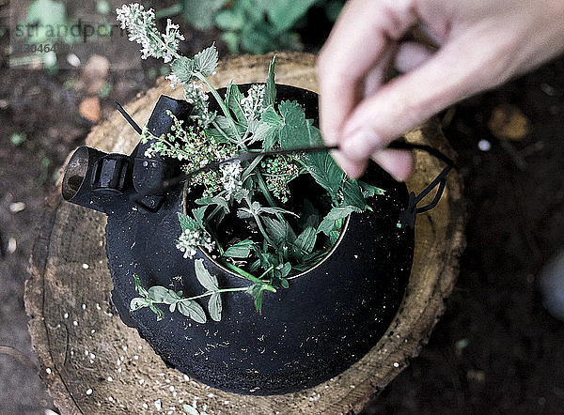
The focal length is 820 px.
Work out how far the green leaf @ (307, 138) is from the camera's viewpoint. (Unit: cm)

46.0

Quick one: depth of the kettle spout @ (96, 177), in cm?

46.6

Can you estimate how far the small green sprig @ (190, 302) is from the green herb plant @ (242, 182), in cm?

8.0

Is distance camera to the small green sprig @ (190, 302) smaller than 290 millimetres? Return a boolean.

False

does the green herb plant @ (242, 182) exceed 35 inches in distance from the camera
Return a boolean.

False

